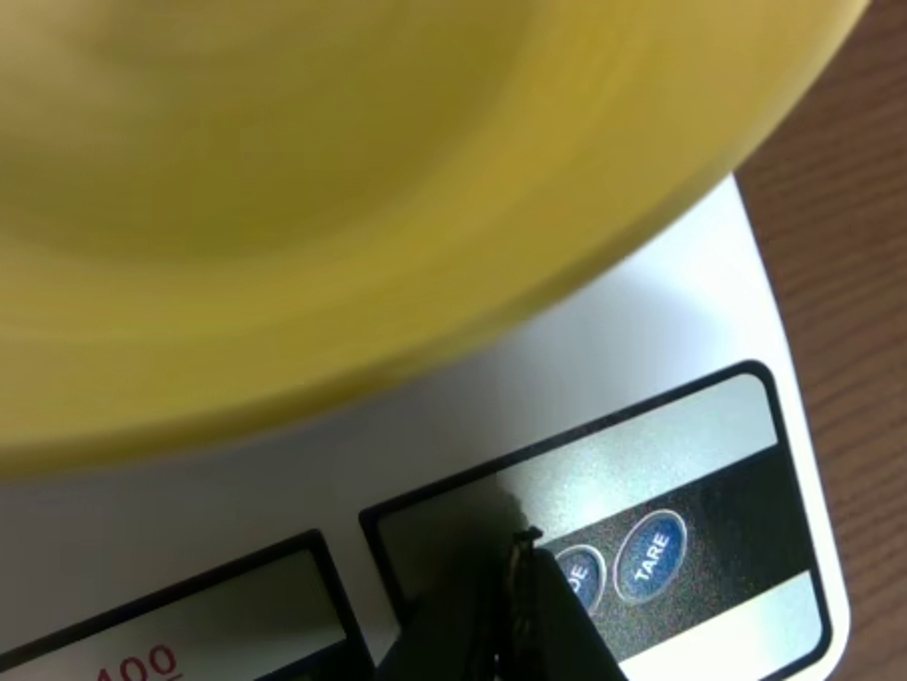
<question>What's the span of the TARE button near (649, 559) along its longest direction, in mm? No need to be exact.</question>
<answer>Around 15 mm, longest side.</answer>
